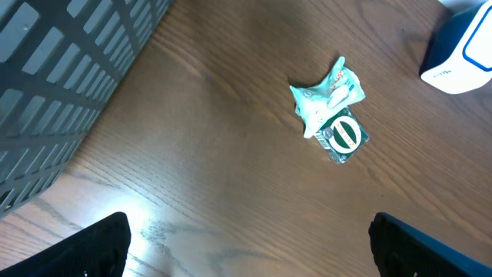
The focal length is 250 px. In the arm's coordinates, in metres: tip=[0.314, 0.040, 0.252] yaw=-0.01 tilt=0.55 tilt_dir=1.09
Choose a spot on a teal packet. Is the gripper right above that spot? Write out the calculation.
Teal packet: pixel (342, 135)
Spot straight below the gripper: (197, 168)
Offset right in the image ~ 0.213 m
Offset up in the image ~ 0.049 m
Image right, in the arm's axes = (cos(yaw), sin(yaw)) = (cos(-0.01), sin(-0.01)) = (1.000, -0.010)
Image up, in the arm's axes = (-sin(yaw), cos(yaw)) = (0.010, 1.000)
Move = offset right * image right + offset up * image up = 0.213 * (1.000, -0.010) + 0.049 * (0.010, 1.000) = (0.213, 0.047) m
New position = tip + move = (0.314, 0.040) + (0.213, 0.047) = (0.527, 0.087) m
Distance to move = sqrt(0.213**2 + 0.047**2) = 0.218 m
Lined up (within 0.02 m)? 0.218 >= 0.02, so no
